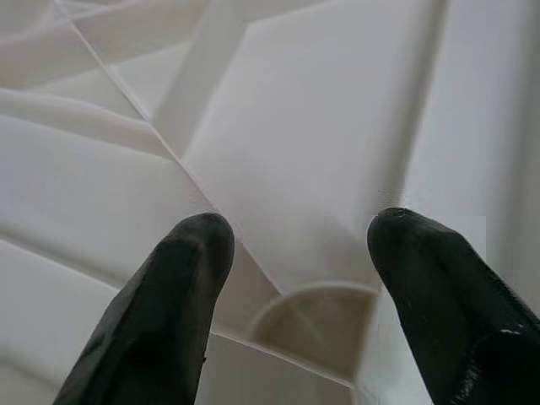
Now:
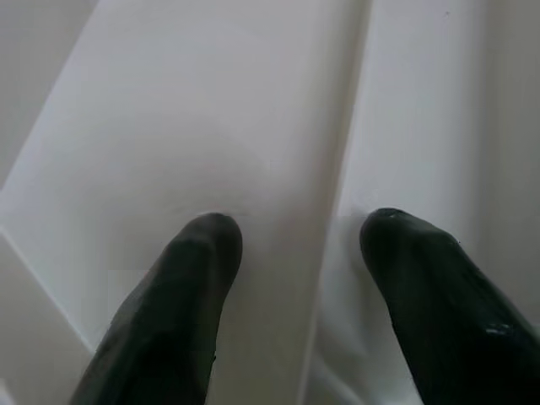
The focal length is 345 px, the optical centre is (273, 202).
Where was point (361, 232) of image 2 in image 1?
on the gripper
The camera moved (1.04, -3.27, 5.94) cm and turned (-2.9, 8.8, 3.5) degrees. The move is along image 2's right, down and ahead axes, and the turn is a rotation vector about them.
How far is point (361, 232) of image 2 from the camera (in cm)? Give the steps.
Same point in image 1: it moves with the camera, so can't triangulate
Depth ≈ 10.3 cm
